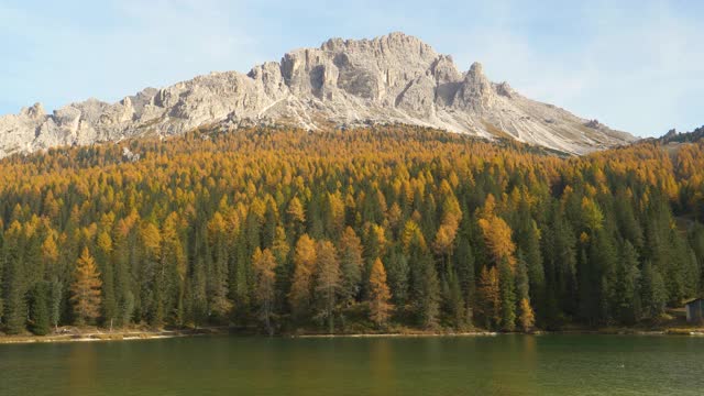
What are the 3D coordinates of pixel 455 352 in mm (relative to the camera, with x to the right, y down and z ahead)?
(12017, 17866, 67375)

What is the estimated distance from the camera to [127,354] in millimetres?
69000

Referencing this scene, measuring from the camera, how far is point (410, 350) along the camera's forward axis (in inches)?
2808

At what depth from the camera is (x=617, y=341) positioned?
259 feet

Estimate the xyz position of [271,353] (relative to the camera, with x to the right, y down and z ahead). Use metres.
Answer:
(-9.58, 18.44, 69.06)

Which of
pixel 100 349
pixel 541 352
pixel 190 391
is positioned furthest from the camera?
pixel 100 349

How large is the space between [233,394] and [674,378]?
33.5 metres

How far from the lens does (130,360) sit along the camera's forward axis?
6250 centimetres

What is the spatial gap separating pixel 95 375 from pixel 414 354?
109 ft

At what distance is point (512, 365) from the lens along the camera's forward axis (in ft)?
177

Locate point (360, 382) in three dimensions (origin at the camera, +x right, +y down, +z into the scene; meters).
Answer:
(0.64, 14.19, 44.88)

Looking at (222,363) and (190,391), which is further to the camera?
(222,363)

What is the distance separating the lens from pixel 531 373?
49156 millimetres

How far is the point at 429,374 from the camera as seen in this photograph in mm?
48938

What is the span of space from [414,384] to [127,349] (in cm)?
4833

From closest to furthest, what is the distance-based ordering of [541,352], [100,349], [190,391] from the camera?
1. [190,391]
2. [541,352]
3. [100,349]

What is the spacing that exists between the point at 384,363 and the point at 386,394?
18145 mm

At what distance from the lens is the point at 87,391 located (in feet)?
137

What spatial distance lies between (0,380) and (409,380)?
33.9m

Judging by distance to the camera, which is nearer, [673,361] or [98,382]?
[98,382]

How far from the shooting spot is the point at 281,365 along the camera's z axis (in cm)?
5644

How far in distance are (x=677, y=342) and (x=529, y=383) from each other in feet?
139

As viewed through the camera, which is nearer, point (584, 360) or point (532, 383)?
point (532, 383)
